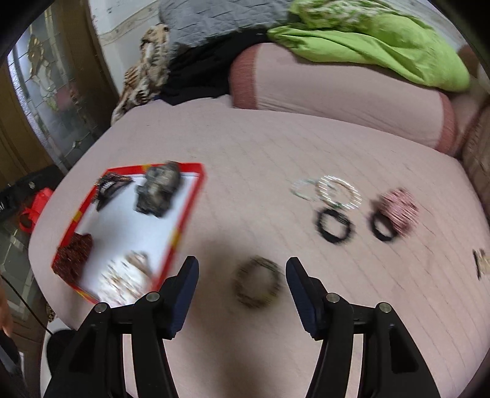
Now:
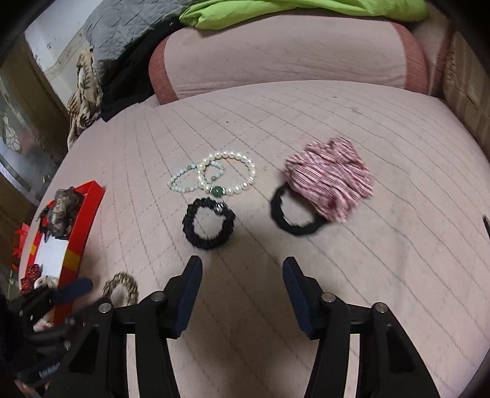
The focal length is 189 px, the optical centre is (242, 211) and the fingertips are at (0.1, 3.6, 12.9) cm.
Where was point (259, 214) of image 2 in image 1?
[364, 226]
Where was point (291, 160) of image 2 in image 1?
[387, 198]
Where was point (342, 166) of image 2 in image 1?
[409, 207]
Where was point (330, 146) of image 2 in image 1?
[402, 193]
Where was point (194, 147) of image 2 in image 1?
[306, 165]
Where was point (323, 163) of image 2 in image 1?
[401, 203]
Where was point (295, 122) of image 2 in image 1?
[374, 168]
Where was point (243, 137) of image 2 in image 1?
[345, 170]
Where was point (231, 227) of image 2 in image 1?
[351, 232]
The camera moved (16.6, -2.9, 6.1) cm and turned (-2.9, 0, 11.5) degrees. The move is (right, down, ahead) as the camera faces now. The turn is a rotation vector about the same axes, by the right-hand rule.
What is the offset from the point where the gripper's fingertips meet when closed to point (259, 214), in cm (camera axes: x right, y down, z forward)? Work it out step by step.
In image 1: (364, 226)
Lens distortion: too large to triangulate
Estimated depth ≈ 17.6 cm
Right of the camera = (x − centre x) × depth / focal length = (259 − 242) × 17.6 / 189 = 1.6 cm
Down from the camera = (y − centre y) × depth / focal length = (214 − 211) × 17.6 / 189 = 0.3 cm
From the fingertips = (right, down, depth) − fingertips = (1.6, 0.3, 17.6) − (0.1, 3.6, 12.9) = (1.5, -3.3, 4.7) cm
Would closing now pinch that exact spot? no
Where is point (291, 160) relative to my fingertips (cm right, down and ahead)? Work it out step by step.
In image 1: (387, 198)
Lens distortion: too large to triangulate
Estimated depth ≈ 15.9 cm
Right of the camera ≈ 4.4 cm
Down from the camera ≈ -4.5 cm
From the fingertips = (right, down, depth) − fingertips = (4.4, -4.5, 15.9) − (0.1, 3.6, 12.9) = (4.3, -8.1, 3.0) cm
Would closing now pinch that exact spot? no
